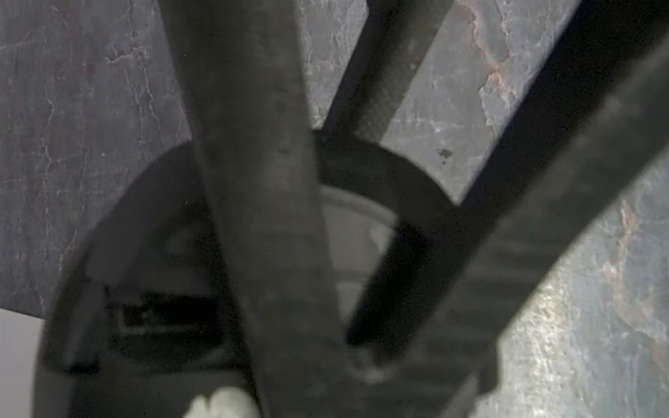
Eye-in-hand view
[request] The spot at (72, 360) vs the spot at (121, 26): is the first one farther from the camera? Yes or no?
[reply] no
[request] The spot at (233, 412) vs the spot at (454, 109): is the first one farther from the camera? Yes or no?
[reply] no
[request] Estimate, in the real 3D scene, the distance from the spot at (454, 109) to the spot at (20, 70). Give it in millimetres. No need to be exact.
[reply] 225 mm
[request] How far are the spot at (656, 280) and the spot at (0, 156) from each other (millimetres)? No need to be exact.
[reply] 309 mm
